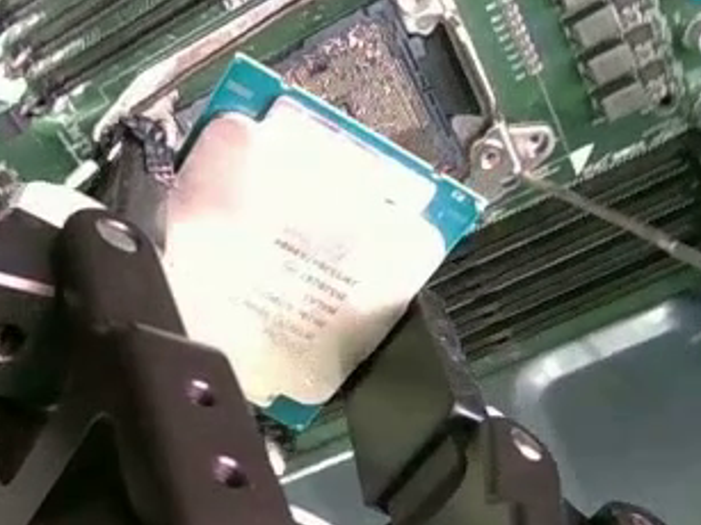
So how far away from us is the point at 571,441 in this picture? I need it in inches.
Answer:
Maybe 9.9 in.
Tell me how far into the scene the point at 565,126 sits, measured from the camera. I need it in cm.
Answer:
Somewhere near 24.6 cm.
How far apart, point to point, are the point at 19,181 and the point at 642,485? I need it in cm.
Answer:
Looks like 17.7 cm.
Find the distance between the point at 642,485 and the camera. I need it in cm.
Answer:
Approximately 23.0 cm.
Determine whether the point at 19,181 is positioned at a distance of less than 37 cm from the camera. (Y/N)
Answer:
Y
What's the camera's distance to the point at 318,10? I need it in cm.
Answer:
Somewhere near 22.4 cm.
